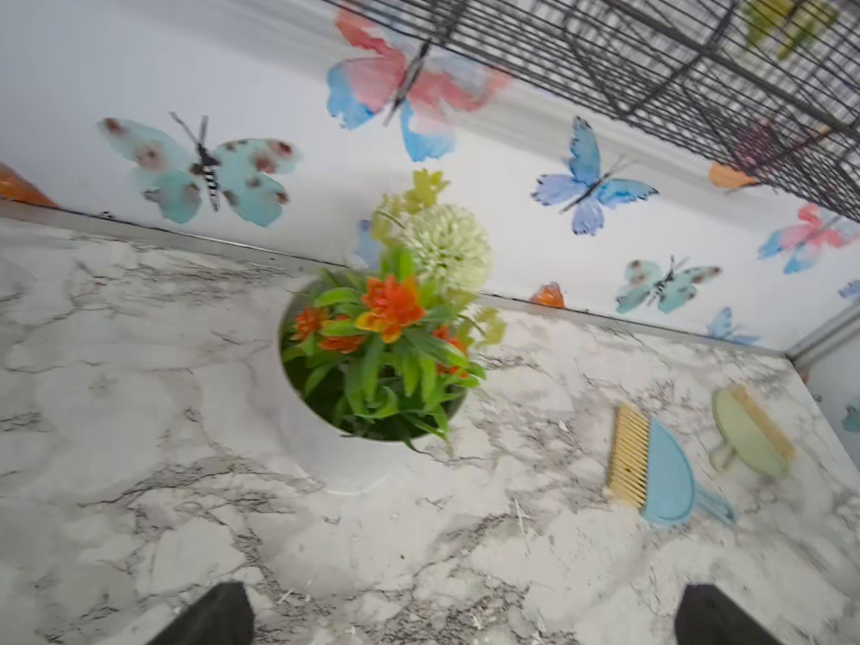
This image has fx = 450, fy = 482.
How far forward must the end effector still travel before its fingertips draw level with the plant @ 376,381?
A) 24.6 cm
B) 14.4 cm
B

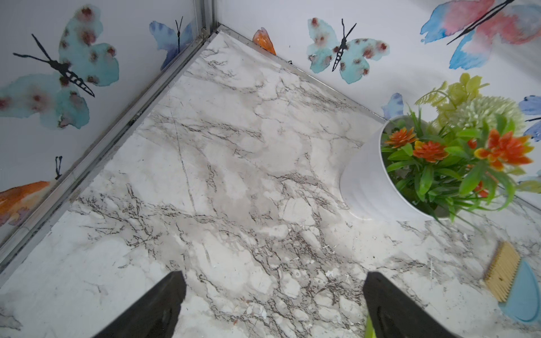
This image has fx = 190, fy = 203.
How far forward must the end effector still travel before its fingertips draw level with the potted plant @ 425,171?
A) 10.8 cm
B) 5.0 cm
A

